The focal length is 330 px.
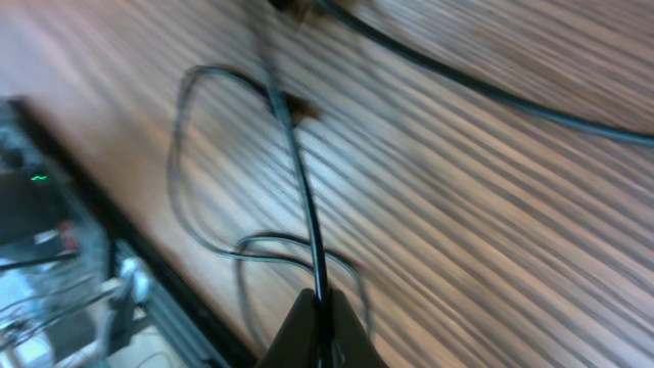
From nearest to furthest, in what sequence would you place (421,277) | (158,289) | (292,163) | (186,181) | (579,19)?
(579,19) < (421,277) < (292,163) < (186,181) < (158,289)

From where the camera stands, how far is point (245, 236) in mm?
209

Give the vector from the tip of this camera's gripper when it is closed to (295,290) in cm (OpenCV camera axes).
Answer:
(-1.6, 2.9, 10.2)

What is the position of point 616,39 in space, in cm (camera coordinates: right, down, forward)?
(8.1, -4.0, 9.1)

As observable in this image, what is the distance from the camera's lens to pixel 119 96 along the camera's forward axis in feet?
0.816

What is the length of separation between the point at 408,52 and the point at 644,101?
0.071 metres

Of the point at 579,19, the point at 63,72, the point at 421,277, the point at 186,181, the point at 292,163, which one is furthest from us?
the point at 63,72

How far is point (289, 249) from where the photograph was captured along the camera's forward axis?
0.623 feet

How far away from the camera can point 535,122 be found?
10.7 cm

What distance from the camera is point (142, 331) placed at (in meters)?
0.310

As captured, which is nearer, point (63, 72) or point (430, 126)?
point (430, 126)

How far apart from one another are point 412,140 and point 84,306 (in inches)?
13.59

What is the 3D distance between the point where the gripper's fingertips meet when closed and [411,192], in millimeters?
65

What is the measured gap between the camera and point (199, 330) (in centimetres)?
25.1

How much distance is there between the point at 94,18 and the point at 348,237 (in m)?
0.243

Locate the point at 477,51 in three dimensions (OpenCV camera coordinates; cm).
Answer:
(5.2, -4.4, 11.1)

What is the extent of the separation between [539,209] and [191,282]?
24.8cm

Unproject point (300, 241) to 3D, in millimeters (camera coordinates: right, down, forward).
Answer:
(-12, 32, 183)

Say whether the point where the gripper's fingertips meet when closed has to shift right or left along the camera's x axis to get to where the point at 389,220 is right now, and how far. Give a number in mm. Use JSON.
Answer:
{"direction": "right", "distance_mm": 30}

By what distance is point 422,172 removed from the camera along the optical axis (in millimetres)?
133

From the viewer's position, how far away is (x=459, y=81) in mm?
116

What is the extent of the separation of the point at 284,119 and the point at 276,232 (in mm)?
67

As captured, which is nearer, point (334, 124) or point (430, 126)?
point (430, 126)

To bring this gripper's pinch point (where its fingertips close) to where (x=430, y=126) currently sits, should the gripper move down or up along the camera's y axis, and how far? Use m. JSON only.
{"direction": "up", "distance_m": 0.057}

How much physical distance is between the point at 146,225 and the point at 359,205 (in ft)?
0.701

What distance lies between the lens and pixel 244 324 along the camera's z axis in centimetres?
23.9
